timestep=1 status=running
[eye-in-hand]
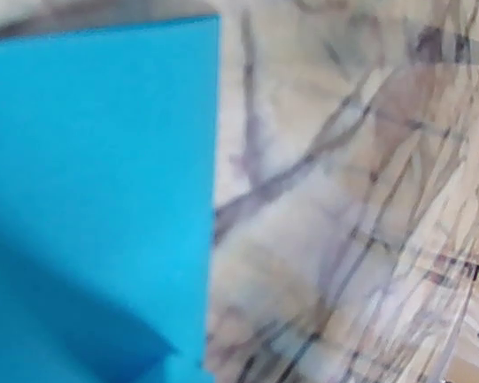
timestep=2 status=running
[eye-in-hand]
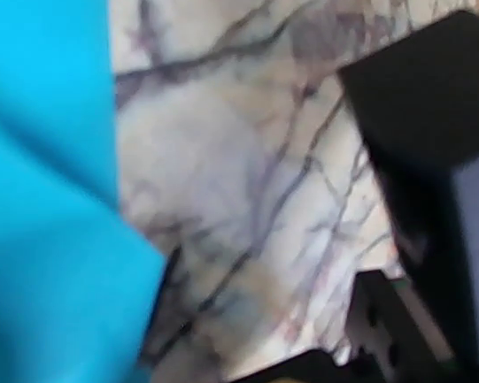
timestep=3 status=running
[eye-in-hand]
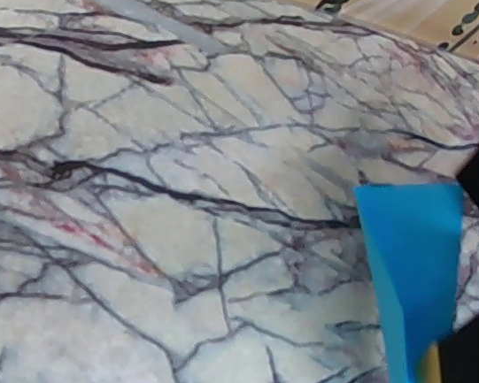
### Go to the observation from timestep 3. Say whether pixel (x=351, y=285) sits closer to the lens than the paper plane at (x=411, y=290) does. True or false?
false

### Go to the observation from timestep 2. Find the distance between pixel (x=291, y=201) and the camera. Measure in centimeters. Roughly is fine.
19

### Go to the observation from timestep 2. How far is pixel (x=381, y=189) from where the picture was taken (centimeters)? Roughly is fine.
10

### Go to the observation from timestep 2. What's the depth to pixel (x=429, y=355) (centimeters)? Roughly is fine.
13

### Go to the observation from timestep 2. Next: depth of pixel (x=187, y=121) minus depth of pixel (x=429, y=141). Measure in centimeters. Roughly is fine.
6

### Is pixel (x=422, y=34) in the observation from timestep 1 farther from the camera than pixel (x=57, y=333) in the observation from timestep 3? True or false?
false

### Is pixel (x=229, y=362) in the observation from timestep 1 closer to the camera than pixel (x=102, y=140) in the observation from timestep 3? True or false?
true

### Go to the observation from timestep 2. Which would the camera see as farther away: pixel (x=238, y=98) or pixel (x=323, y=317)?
pixel (x=323, y=317)

